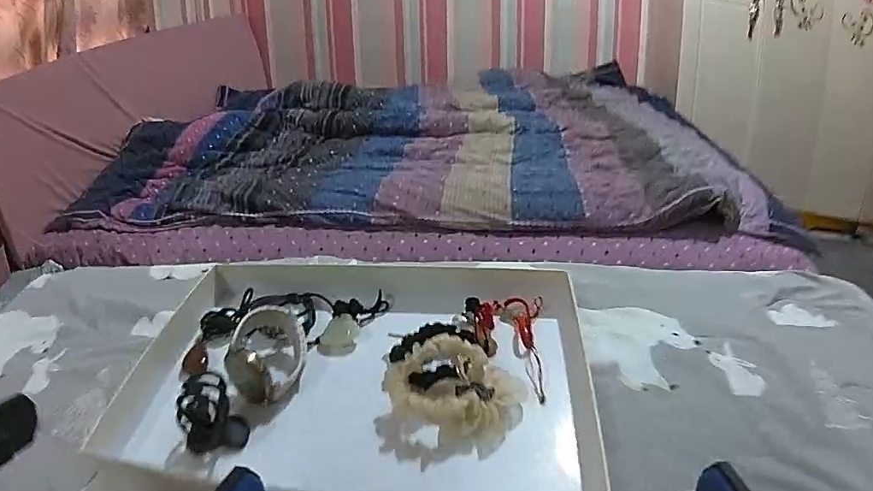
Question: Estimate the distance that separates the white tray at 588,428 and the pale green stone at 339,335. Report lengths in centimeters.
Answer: Estimated: 20.8cm.

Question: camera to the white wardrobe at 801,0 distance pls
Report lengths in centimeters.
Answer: Somewhere near 177.8cm.

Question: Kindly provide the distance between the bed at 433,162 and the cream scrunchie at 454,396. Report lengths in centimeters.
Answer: About 117.8cm, straight-line.

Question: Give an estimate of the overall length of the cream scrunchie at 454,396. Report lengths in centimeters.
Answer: I make the cream scrunchie at 454,396 about 9.1cm.

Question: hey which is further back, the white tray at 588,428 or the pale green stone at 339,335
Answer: The pale green stone sits farther back.

